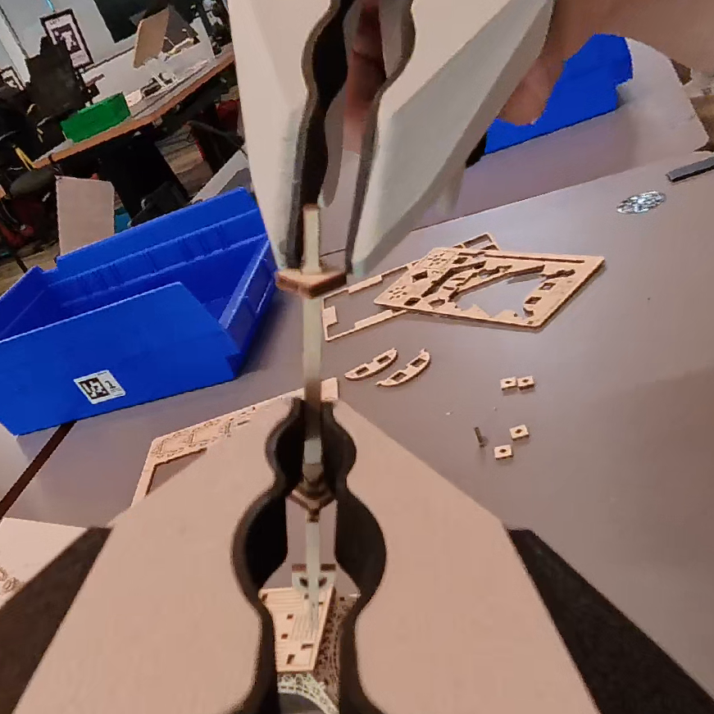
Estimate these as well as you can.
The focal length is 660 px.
In this image, the depth of the surface at [669, 610] is roughly 10.7 in.
The surface at [442, 11] has a depth from the camera of 5.3 in.
The surface at [616, 405] has a depth from the camera of 15.4 in.
Depth comparison of the surface at [383, 156] and the surface at [343, 65]: the farther is the surface at [343, 65].
